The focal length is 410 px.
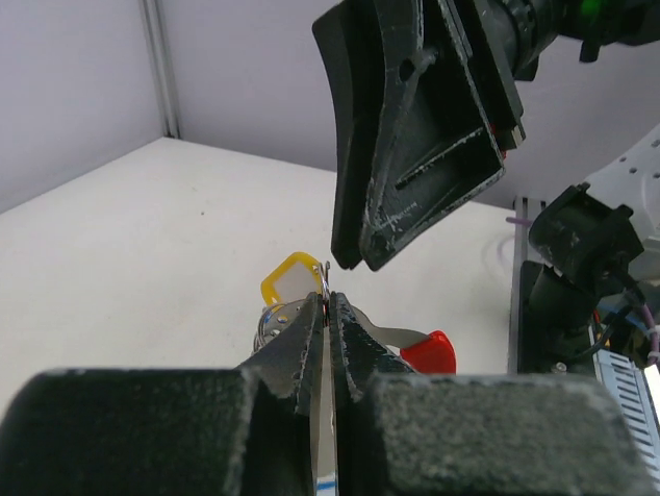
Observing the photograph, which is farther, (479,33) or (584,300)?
(584,300)

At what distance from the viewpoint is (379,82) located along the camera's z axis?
188 mm

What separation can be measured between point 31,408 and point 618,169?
17.87 inches

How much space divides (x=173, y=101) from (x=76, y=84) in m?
0.211

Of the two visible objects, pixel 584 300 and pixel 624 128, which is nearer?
pixel 584 300

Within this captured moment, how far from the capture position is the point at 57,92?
64.9 cm

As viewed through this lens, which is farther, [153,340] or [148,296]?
[148,296]

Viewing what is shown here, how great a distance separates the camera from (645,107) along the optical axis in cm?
58.0

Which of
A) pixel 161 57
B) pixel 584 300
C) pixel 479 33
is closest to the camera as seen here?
pixel 479 33

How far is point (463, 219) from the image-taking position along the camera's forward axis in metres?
0.631

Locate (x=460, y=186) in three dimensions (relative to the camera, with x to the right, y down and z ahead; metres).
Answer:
(0.061, -0.029, 0.189)

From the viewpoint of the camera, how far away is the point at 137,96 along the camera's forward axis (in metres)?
0.799

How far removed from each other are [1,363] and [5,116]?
39.9 cm

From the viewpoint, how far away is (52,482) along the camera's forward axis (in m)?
0.029

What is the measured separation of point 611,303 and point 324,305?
484 millimetres

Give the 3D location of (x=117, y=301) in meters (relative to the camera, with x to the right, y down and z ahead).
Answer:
(-0.237, 0.060, 0.450)

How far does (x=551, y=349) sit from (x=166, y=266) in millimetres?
447

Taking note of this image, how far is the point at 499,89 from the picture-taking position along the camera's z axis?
0.597 feet

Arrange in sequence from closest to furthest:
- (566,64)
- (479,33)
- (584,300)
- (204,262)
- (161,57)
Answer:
(479,33)
(584,300)
(204,262)
(566,64)
(161,57)

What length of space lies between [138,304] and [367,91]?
0.372m

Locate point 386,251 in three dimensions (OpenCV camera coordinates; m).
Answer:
(0.024, 0.002, 0.171)

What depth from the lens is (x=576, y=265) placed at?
36.8 cm

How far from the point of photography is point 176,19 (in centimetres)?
77.0
